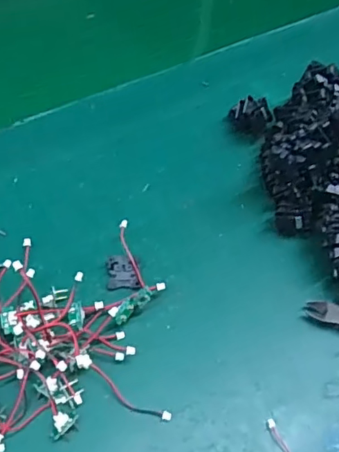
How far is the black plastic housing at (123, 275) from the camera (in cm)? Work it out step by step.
Edge pixels: (123, 254), (123, 289)
True span ≈ 2.2 cm
Span in pixels = 289 - 254 = 35 px
Focal length ≈ 520 px
Distance = focal length · true span / span in pixels = 520 · 2.2 / 35 = 32.7 cm
